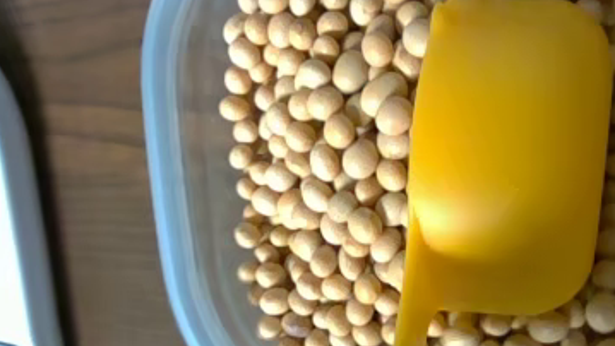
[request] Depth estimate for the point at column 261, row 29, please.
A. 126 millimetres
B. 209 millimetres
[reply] A. 126 millimetres
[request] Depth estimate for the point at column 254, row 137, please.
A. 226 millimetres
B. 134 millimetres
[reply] B. 134 millimetres
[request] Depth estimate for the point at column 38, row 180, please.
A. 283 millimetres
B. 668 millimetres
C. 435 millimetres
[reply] A. 283 millimetres
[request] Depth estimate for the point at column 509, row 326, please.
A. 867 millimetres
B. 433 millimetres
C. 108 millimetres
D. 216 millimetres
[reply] C. 108 millimetres
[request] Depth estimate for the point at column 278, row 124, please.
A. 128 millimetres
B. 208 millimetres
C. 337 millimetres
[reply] A. 128 millimetres
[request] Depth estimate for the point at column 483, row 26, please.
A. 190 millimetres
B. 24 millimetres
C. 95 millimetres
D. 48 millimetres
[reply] C. 95 millimetres
